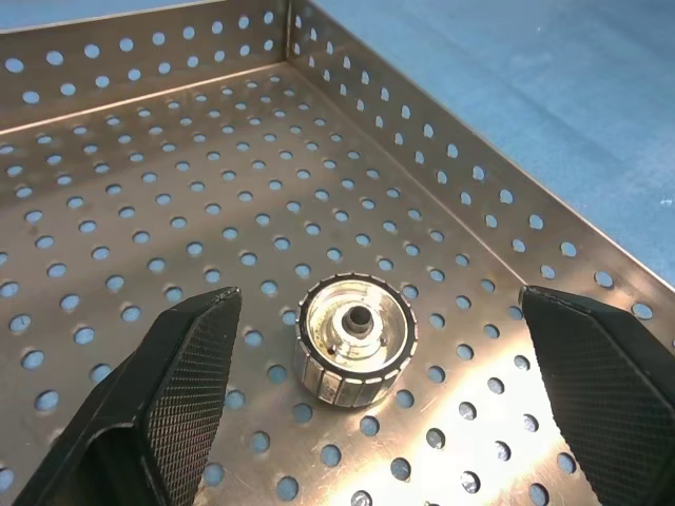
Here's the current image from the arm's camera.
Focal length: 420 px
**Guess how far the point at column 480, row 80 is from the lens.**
286 mm

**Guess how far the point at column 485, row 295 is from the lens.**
180 mm

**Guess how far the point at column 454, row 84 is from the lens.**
278 mm

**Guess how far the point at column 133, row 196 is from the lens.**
187 mm

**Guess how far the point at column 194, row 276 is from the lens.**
168 mm

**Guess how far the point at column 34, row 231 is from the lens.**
171 mm

